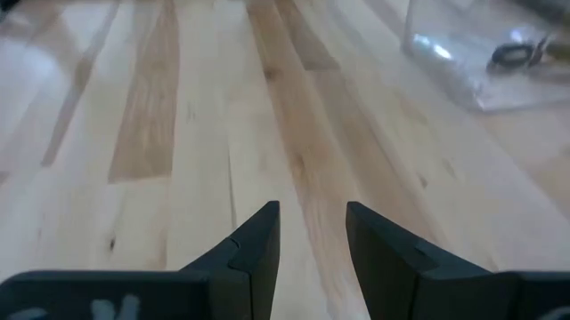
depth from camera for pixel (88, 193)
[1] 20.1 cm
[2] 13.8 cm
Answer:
1
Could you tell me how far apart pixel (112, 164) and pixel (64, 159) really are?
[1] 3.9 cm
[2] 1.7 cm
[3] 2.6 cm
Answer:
1
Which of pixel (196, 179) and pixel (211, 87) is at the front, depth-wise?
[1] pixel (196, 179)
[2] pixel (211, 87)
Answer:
1
